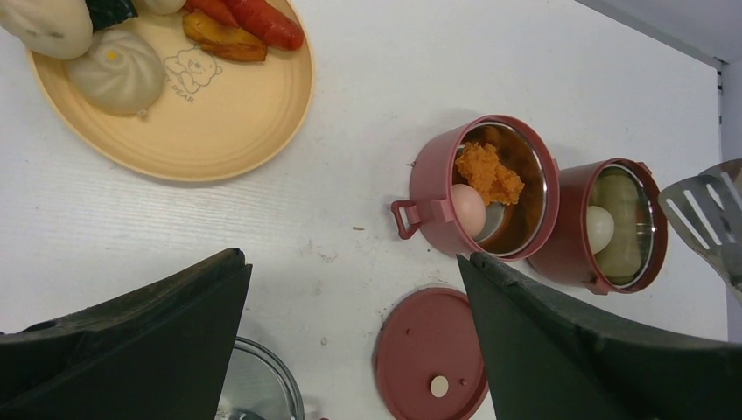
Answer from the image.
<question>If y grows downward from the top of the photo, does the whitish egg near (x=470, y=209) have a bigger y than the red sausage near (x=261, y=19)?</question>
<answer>yes</answer>
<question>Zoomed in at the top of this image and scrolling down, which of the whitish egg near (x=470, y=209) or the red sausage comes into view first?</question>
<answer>the red sausage</answer>
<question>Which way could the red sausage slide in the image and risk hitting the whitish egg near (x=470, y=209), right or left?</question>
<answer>right</answer>
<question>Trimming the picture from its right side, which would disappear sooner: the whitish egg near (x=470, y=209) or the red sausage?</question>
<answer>the whitish egg</answer>
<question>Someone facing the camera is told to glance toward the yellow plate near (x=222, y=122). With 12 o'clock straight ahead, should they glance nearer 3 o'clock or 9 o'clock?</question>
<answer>3 o'clock</answer>
